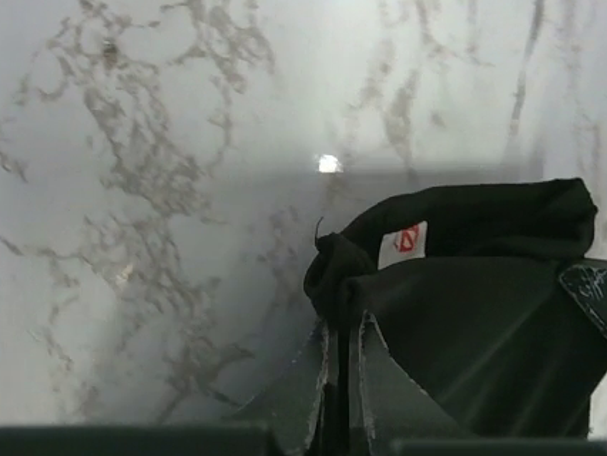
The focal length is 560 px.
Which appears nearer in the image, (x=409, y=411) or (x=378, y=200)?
(x=409, y=411)

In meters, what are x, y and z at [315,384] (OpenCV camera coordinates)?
(0.002, 0.027, 0.094)

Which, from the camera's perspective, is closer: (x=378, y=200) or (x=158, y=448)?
(x=158, y=448)

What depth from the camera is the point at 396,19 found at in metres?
0.212

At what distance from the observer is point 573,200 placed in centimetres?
24.3

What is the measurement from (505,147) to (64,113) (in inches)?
7.52

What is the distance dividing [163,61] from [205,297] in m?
0.078

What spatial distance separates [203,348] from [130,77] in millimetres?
93

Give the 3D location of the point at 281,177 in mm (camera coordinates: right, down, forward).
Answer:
(-8, -18, 202)

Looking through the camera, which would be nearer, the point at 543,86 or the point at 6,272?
the point at 6,272

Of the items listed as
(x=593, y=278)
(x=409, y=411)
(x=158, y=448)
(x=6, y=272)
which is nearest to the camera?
(x=158, y=448)

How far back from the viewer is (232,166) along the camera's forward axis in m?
0.191

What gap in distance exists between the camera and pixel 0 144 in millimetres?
155

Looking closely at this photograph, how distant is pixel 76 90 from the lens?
161mm

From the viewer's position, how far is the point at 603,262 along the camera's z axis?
0.244 meters

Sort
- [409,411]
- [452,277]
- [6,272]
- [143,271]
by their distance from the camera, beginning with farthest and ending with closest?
[452,277] → [143,271] → [6,272] → [409,411]

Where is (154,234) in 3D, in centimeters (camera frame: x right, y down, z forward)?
(-4.7, 0.2, 18.2)

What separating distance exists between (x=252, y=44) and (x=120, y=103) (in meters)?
0.046

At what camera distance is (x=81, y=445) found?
0.034 m

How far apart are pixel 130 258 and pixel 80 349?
3.2cm

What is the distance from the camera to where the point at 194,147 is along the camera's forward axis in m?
0.183

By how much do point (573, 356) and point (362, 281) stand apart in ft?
0.504

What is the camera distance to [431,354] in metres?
0.197
